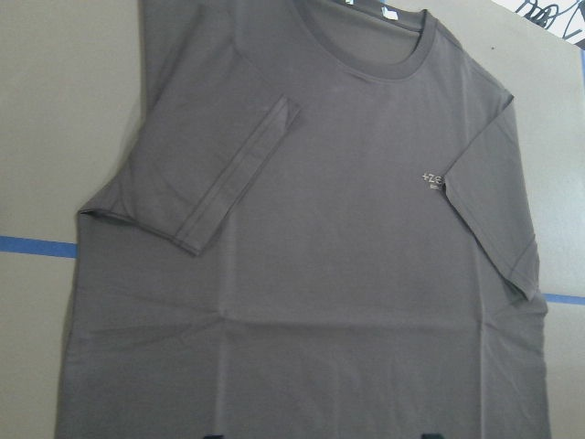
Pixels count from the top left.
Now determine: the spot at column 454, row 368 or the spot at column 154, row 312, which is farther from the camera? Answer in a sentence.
Checking the spot at column 454, row 368 against the spot at column 154, row 312, the farther from the camera turns out to be the spot at column 454, row 368.
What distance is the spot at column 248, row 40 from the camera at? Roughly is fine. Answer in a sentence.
Relative to the camera, the spot at column 248, row 40 sits at a depth of 39 cm.
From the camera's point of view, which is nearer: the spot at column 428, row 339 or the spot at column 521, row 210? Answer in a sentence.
Of the spot at column 428, row 339 and the spot at column 521, row 210, the camera is closer to the spot at column 428, row 339.
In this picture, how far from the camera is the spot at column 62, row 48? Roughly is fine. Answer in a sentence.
Looking through the camera, the spot at column 62, row 48 is about 32 cm away.
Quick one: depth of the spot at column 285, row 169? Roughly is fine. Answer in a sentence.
The camera sees the spot at column 285, row 169 at a depth of 38 cm.
